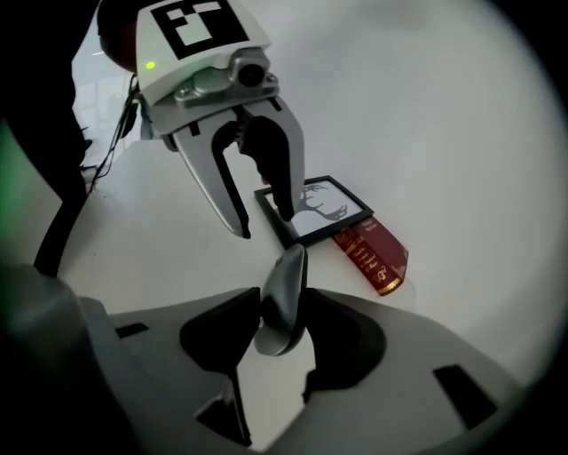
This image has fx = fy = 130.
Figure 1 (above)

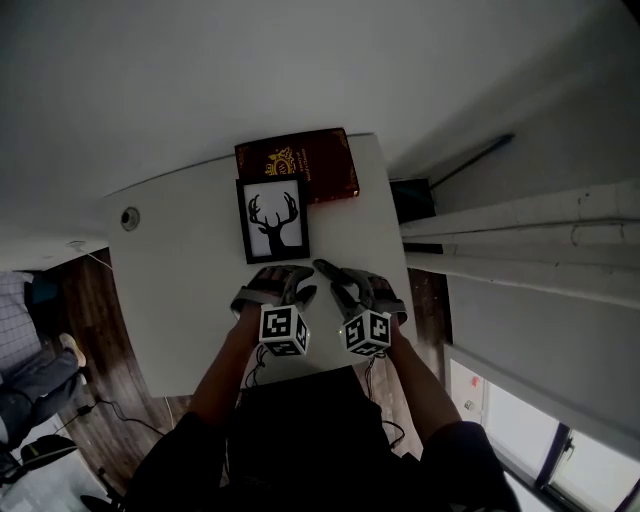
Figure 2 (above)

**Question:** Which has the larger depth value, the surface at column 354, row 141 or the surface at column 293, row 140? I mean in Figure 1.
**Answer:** The farther one is the surface at column 354, row 141.

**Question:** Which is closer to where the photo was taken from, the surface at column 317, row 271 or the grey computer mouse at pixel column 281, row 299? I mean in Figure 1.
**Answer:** The grey computer mouse at pixel column 281, row 299, it seems.

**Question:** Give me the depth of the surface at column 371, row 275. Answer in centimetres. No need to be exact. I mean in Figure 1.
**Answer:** Approximately 20 cm.

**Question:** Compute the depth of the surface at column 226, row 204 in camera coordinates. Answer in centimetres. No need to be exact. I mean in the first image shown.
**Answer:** Estimated at 9 cm.

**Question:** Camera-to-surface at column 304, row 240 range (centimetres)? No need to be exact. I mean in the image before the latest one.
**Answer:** About 19 cm.

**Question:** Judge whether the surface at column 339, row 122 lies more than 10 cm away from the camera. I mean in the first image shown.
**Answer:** yes

